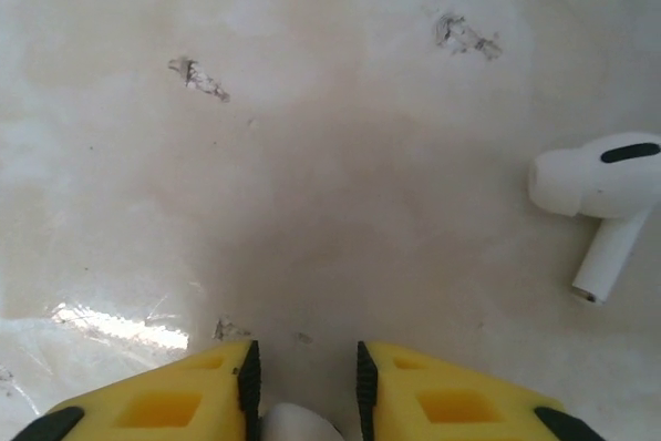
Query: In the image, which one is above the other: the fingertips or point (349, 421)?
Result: the fingertips
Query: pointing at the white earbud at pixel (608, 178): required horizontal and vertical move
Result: 0.051 m to the right, 0.043 m up
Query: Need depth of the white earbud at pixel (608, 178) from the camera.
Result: 0.074 m
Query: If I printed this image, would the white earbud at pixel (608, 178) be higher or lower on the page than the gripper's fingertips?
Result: higher
